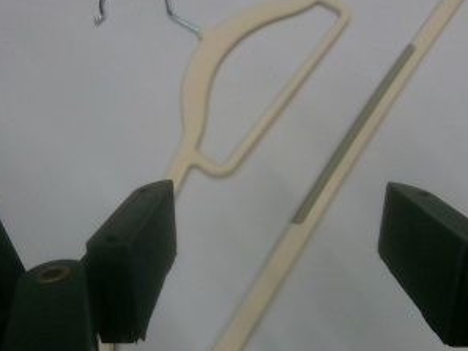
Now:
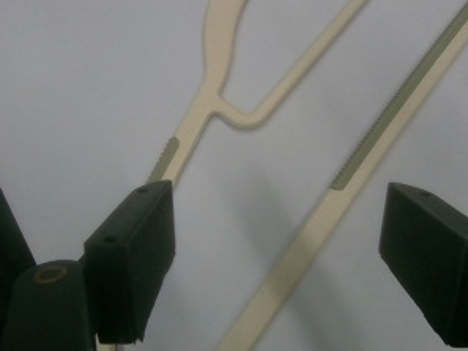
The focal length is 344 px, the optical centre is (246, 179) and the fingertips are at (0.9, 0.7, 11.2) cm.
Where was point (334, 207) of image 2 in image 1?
[296, 238]
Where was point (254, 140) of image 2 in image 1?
[228, 186]
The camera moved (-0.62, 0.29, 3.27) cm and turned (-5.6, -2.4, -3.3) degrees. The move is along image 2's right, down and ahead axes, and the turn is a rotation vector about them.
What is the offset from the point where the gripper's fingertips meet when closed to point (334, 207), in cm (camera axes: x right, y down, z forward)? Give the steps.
Match in image 1: (296, 238)
Lens distortion: small
Corrected for the turn = (296, 238) rotated by (5.6, 2.4, 3.3) degrees = (308, 207)
Parallax in x = 308 - 334 = -26 px
Pixels from centre = 308 - 246 = 62 px
Depth = (focal length * move right - pixels from centre * move ahead) / parallax = (344 * (-0.62) - 62 * 3.27) / (-26) = (-213.28 - 202.74) / (-26) = -416.02 / (-26) = 16.0 cm
Right of the camera = (x - centre x) * depth / focal length = (334 - 246) * 16.0 / 344 = 4.1 cm
Down from the camera = (y - centre y) * depth / focal length = (207 - 179) * 16.0 / 344 = 1.3 cm
From the fingertips = (right, down, depth) - fingertips = (4.1, 1.3, 16.0) - (0.9, 0.7, 11.2) = (3.2, 0.6, 4.8) cm
Between the fingers? no
